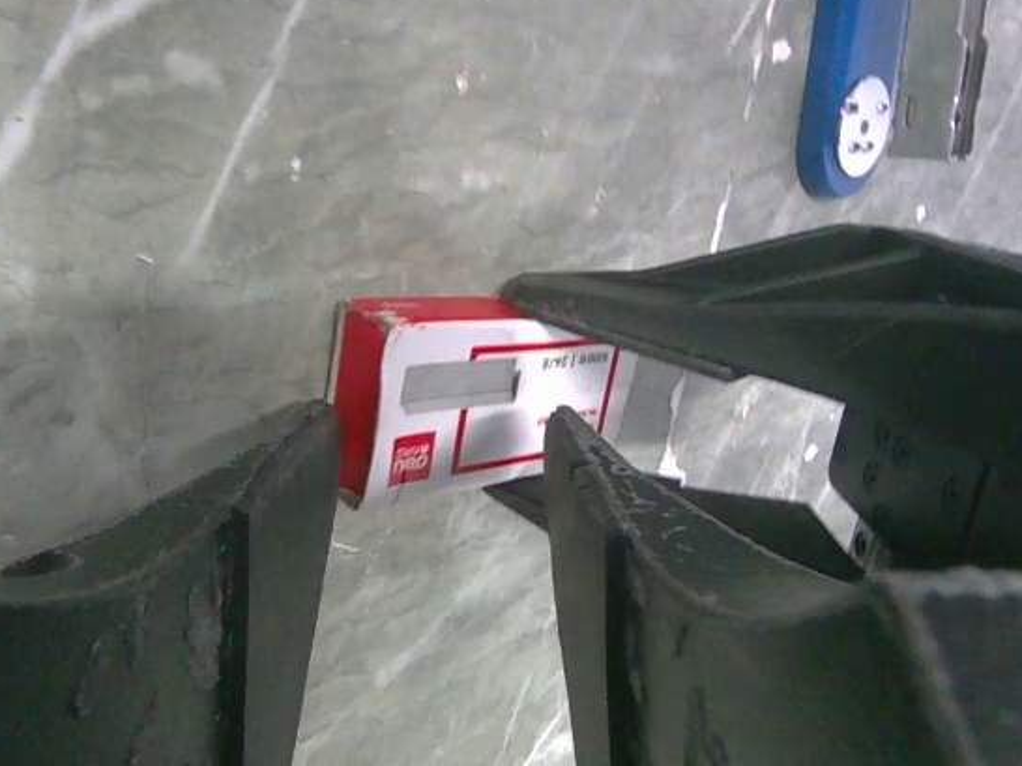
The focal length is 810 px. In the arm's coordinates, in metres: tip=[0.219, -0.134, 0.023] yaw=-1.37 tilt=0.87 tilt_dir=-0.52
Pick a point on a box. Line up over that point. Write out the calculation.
Box: pixel (453, 373)
Going straight down, the gripper lands at: (419, 406)
Gap right in the picture ≈ 0.008 m
Gap up in the picture ≈ 0.005 m
Picture right, in the arm's axes = (cos(yaw), sin(yaw)) = (cos(-1.37), sin(-1.37)) = (0.199, -0.980)
Picture up, in the arm's axes = (-sin(yaw), cos(yaw)) = (0.980, 0.199)
Move = gap right * picture right + gap up * picture up = 0.008 * (0.199, -0.980) + 0.005 * (0.980, 0.199) = (0.006, -0.007) m
Goal = tip + move = (0.219, -0.134) + (0.006, -0.007) = (0.225, -0.141) m
Distance to move = sqrt(0.006^2 + (-0.007)^2) = 0.009 m
Lined up before the move (within 0.02 m)? 0.009 < 0.02, so yes
